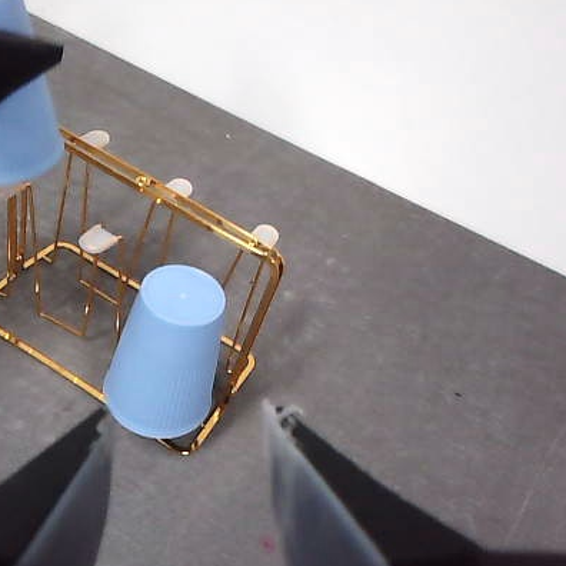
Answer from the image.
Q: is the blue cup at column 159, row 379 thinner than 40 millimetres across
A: nope
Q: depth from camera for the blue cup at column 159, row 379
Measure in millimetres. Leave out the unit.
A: 422
